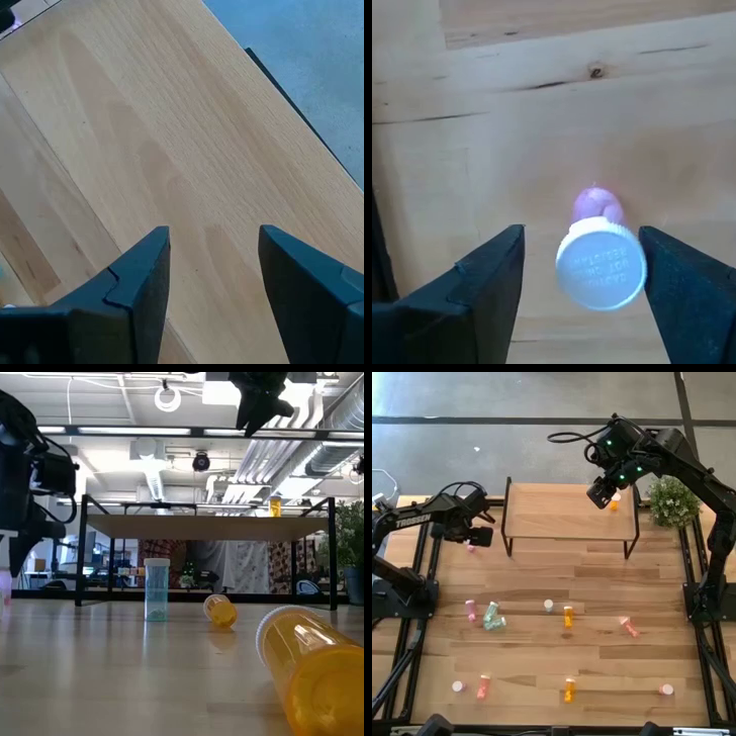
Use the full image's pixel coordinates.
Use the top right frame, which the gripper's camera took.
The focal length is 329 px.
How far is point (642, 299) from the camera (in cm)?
16.4
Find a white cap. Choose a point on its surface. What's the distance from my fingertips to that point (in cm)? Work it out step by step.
Where the fingertips would meet: at (587, 241), depth ≈ 11.0 cm
White cap: at (600, 265), depth ≈ 9.8 cm
Forward = object depth - fingertip depth = 9.8 - 11.0 = -1.2 cm
Right of the fingertips ≈ 0.3 cm
Down from the fingertips ≈ 0.5 cm
Distance = sqrt(forward^2 + right^2 + down^2) = sqrt((-1.2)^2 + 0.3^2 + 0.5^2) = 1.3 cm
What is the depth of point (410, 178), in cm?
16.4
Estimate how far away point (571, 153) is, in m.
0.15
